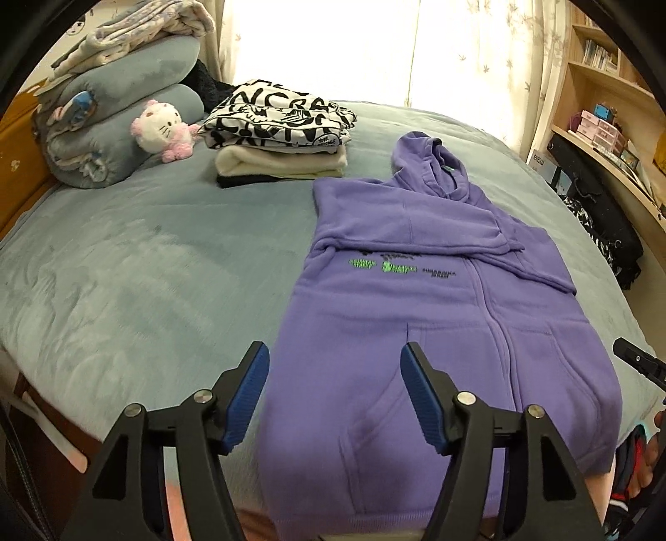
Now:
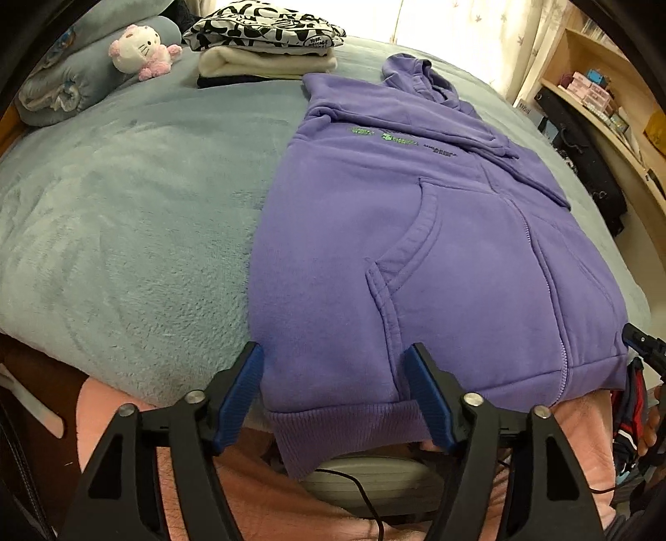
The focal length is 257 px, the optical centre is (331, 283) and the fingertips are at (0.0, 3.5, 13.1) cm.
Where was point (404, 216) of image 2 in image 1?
[381, 381]
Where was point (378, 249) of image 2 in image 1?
[351, 419]
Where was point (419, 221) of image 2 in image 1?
[393, 384]
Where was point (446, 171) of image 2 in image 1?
[439, 300]
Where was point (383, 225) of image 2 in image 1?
[360, 394]
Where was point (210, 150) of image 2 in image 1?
[227, 285]
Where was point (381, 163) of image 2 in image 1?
[375, 312]
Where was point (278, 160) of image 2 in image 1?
[283, 308]
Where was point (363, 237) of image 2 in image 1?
[342, 409]
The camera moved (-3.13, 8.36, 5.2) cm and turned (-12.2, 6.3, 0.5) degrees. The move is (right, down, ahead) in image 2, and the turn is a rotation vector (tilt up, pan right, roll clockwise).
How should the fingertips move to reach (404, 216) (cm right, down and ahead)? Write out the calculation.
Match in image 1: (381, 381)
Lens distortion: too large to triangulate
Depth by eye ≈ 16.9 cm
Right of the camera ≈ 5.1 cm
Down from the camera ≈ -4.7 cm
Offset = (right, down, depth) - fingertips = (5.1, -4.7, 16.9) - (0.0, 3.5, 13.1) = (5.1, -8.2, 3.8) cm
Is that point where the fingertips would close? no
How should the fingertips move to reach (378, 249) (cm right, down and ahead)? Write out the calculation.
Match in image 1: (351, 419)
Lens distortion: too large to triangulate
Depth by eye ≈ 14.5 cm
Right of the camera = (x - centre x) × depth / focal length = (378 - 331) × 14.5 / 257 = 2.7 cm
Down from the camera = (y - centre y) × depth / focal length = (249 - 283) × 14.5 / 257 = -1.9 cm
Offset = (right, down, depth) - fingertips = (2.7, -1.9, 14.5) - (0.0, 3.5, 13.1) = (2.7, -5.4, 1.4) cm
Is that point where the fingertips would close? no
